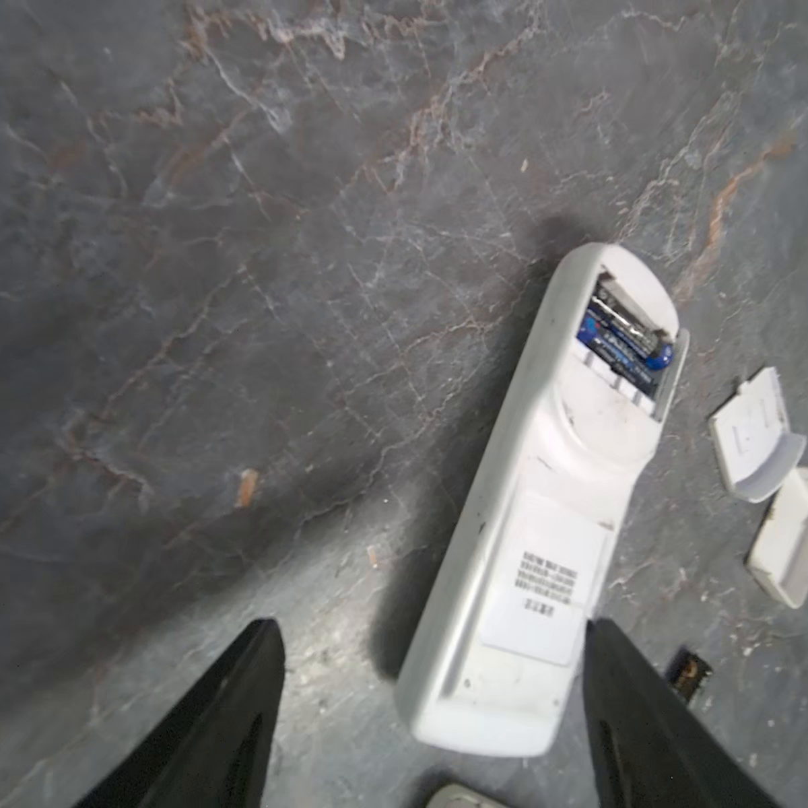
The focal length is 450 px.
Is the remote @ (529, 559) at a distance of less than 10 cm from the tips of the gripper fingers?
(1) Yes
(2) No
1
